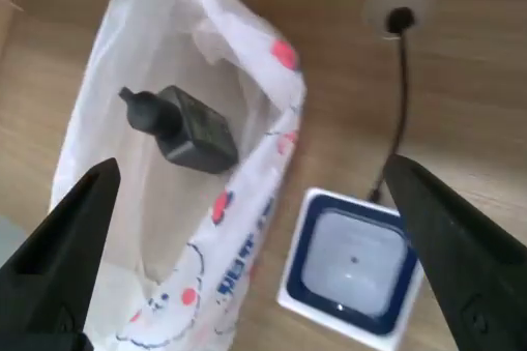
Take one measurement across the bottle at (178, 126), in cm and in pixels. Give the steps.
Real span ≈ 5.8 cm
Edge pixels: (161, 152), (196, 99)
Span in pixels = √((196 - 161)² + (152 - 99)²) = 64 px
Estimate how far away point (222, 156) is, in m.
0.325
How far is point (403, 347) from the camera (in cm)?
27.7
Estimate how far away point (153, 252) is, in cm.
38.3
